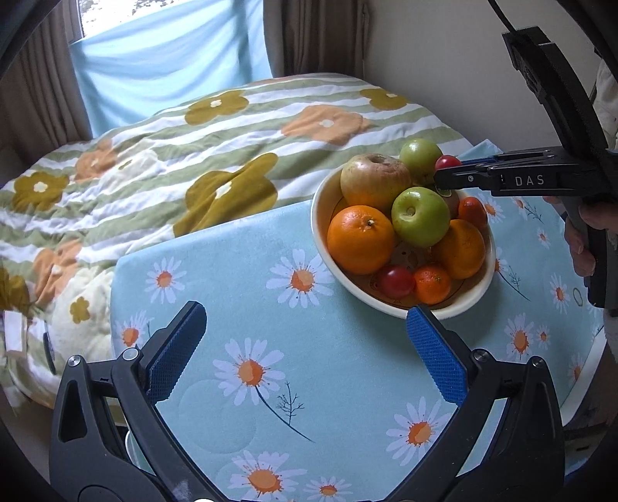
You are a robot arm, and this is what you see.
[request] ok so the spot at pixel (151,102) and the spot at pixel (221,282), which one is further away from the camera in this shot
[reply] The spot at pixel (151,102)
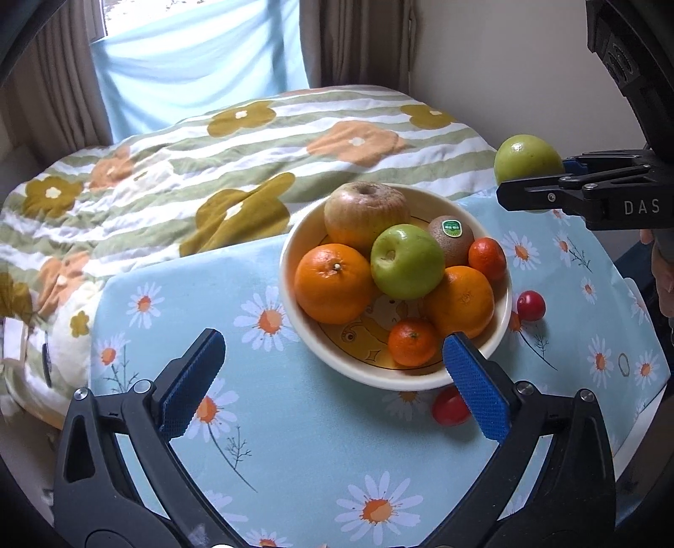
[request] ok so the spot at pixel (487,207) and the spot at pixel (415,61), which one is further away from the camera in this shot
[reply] The spot at pixel (415,61)
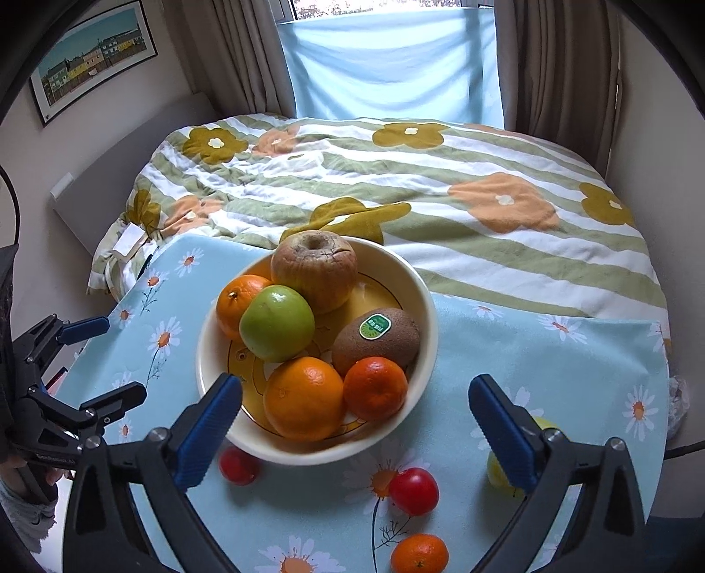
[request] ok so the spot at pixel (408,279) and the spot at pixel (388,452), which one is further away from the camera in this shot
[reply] The spot at pixel (408,279)
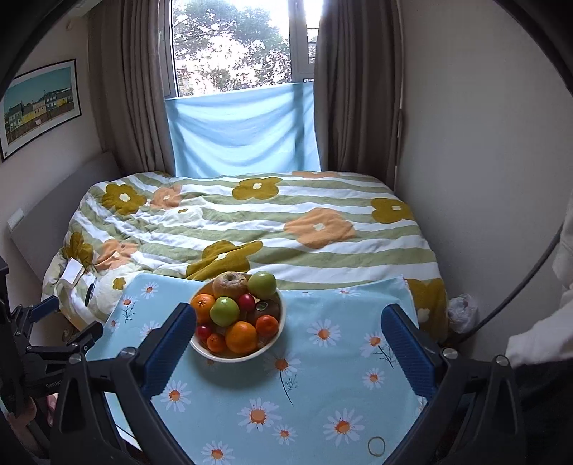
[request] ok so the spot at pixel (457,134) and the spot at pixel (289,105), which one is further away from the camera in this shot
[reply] The spot at pixel (289,105)
